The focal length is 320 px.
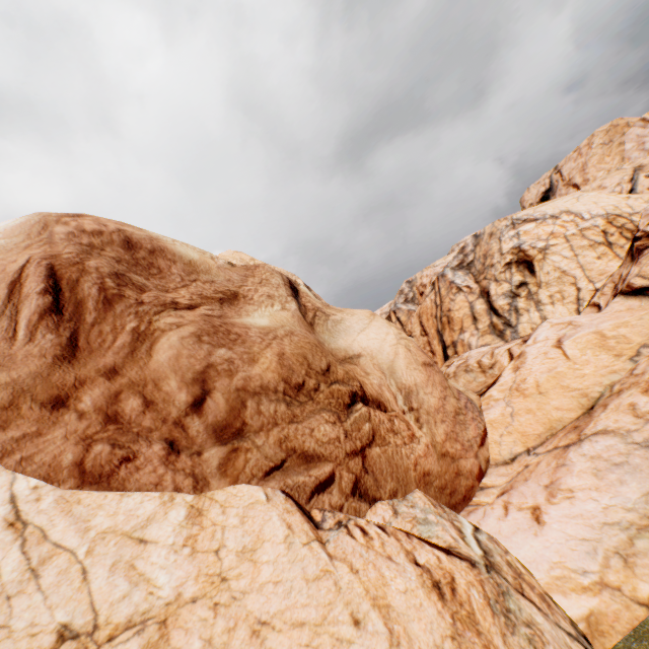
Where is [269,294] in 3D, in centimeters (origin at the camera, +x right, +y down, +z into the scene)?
(-178, -96, 1045)

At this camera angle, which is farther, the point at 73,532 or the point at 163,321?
the point at 163,321

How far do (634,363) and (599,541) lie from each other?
23.1 ft

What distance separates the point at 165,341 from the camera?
24.0 feet

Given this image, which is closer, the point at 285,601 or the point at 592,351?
the point at 285,601

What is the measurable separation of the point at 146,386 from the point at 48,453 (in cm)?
182

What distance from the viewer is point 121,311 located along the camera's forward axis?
743 centimetres

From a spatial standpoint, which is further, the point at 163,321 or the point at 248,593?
the point at 163,321

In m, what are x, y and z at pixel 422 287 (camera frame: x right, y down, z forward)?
(12.40, -4.69, 41.12)

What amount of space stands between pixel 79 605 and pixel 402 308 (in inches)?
1727

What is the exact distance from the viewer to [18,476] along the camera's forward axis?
5539 mm

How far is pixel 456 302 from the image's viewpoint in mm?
29141

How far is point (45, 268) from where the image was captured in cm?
694

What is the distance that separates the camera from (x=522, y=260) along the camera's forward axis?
82.0 ft

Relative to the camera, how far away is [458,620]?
507cm

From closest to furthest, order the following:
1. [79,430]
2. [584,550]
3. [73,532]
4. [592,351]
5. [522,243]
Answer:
[73,532]
[79,430]
[584,550]
[592,351]
[522,243]

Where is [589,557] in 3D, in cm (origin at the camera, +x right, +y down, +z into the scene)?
(571, 501, 698)

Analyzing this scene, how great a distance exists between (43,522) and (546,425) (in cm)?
1396

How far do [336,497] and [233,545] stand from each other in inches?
109

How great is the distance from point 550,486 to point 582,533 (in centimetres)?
161

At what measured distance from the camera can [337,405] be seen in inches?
338

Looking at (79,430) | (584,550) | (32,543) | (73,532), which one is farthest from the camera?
(584,550)

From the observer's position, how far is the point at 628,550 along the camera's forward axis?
692cm
